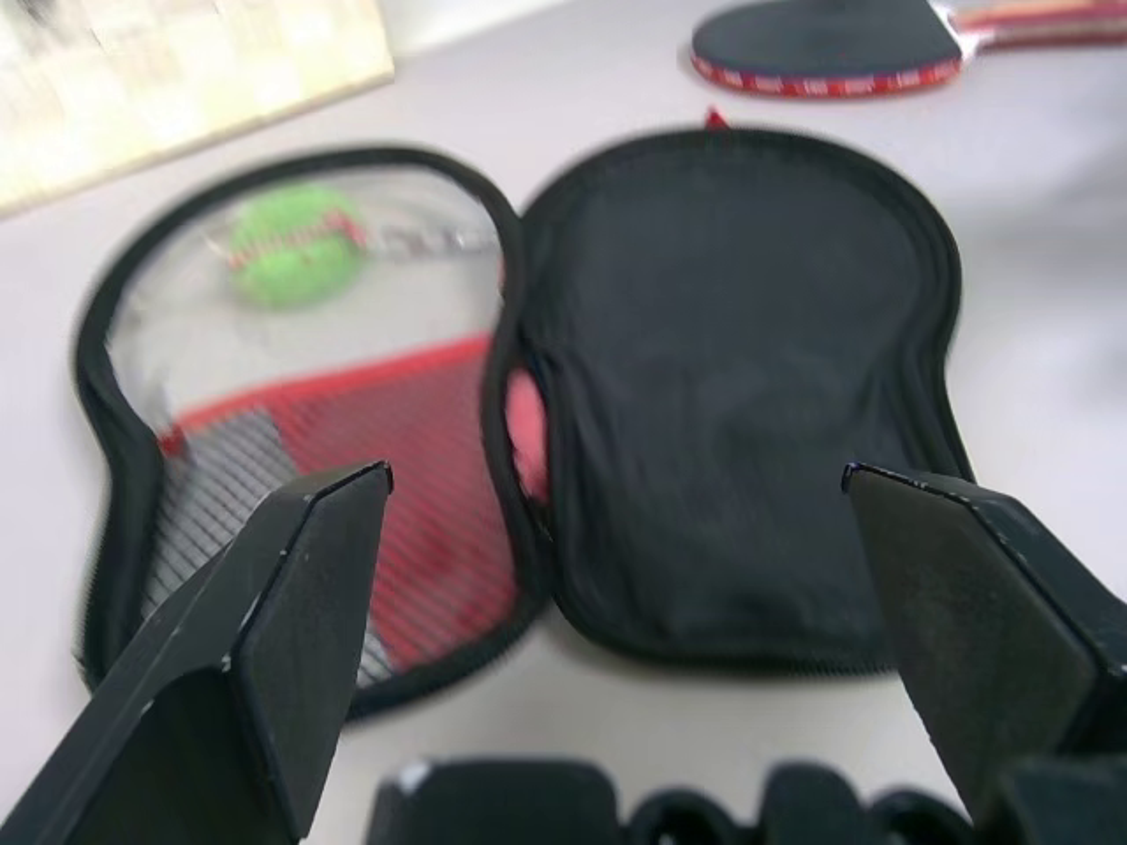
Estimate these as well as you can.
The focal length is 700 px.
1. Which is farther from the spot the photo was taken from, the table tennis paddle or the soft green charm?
table tennis paddle
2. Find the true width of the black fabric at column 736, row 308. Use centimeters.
11.9
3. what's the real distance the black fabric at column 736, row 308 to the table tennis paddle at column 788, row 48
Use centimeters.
23.9
